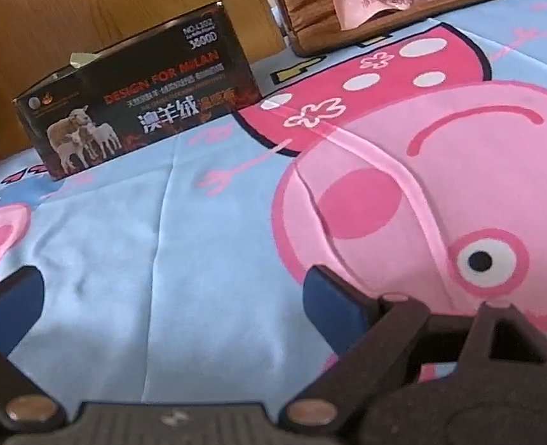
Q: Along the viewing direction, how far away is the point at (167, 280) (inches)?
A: Estimated at 8.5 in.
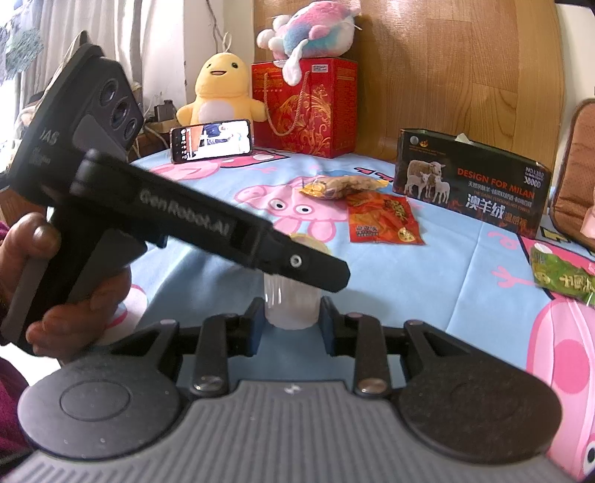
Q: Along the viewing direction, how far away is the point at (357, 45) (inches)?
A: Estimated at 18.0 in.
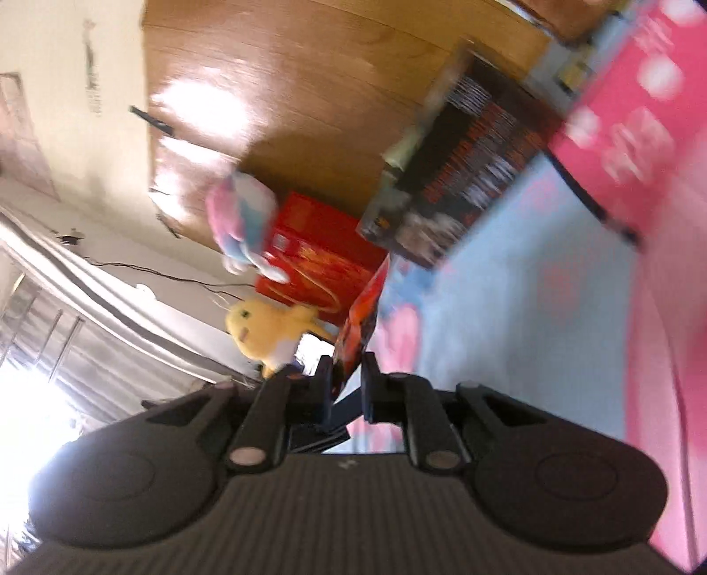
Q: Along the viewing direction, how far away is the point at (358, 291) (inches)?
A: Estimated at 22.0 in.
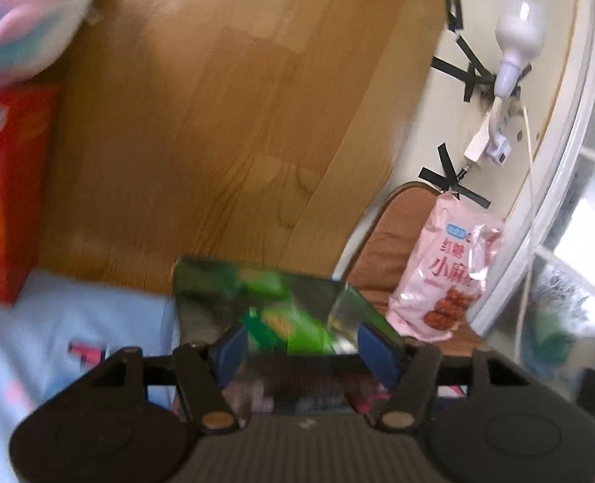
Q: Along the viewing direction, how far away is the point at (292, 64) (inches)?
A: Estimated at 11.1 in.
